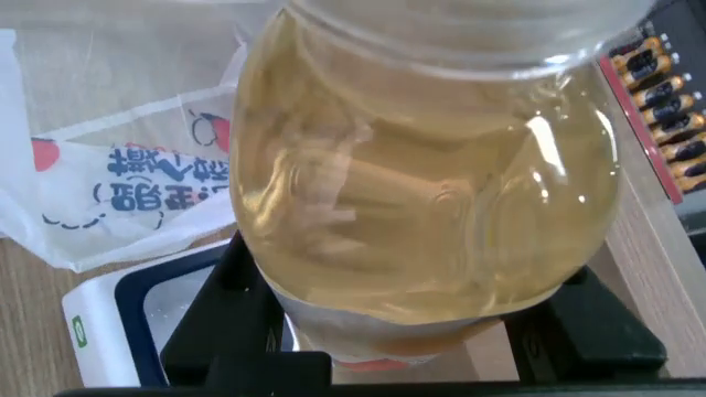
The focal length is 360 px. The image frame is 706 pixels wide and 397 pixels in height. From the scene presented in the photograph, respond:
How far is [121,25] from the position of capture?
291 millimetres

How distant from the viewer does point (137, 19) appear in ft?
0.977

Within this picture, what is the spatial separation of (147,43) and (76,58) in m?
0.055

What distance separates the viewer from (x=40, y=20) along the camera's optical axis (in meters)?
0.252

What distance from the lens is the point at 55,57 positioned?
254 mm

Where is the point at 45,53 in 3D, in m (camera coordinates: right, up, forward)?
(-0.215, 0.101, 0.250)

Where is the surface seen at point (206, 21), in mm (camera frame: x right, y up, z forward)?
(-126, 153, 311)

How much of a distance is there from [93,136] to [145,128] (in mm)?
37

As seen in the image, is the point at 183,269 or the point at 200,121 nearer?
the point at 183,269

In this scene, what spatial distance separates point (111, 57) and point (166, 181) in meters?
0.109

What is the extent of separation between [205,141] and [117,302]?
0.512 feet

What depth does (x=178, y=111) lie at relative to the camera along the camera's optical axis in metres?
0.313

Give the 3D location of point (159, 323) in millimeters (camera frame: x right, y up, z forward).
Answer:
(-112, -73, 208)

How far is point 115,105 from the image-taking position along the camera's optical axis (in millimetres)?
280

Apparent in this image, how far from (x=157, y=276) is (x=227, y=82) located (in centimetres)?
19.9

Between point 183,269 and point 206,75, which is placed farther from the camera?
point 206,75

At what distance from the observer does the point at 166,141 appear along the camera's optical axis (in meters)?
0.292

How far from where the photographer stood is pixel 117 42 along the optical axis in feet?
0.942

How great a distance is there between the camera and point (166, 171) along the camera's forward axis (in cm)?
28.1

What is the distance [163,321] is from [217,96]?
211 mm
